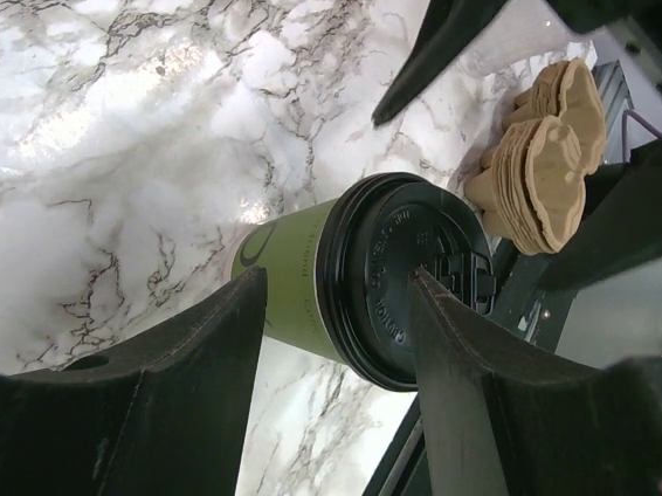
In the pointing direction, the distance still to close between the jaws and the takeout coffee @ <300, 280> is 1.5 centimetres.
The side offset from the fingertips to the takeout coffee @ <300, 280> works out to 1.5 centimetres to the left.
